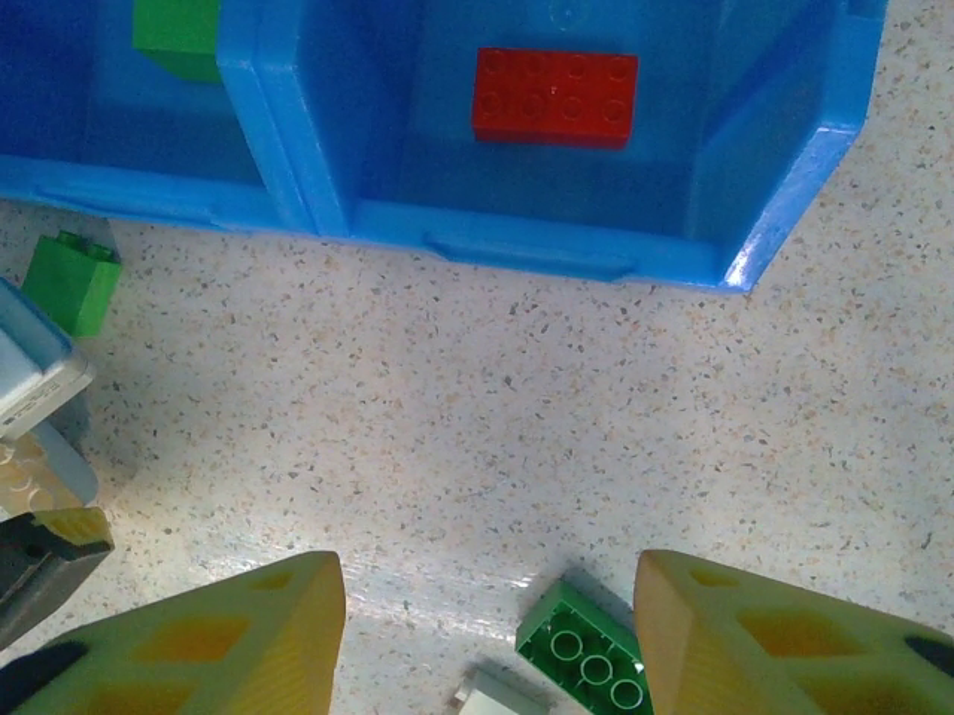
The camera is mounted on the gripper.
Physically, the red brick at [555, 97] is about 64 millimeters in length.
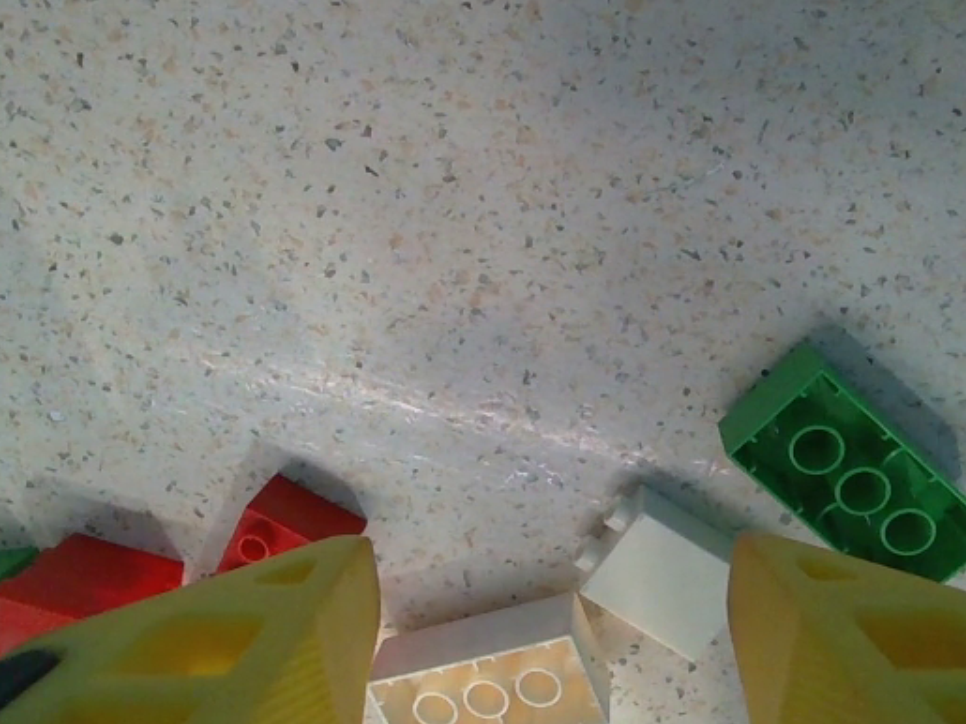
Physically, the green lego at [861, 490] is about 66 millimeters in length.
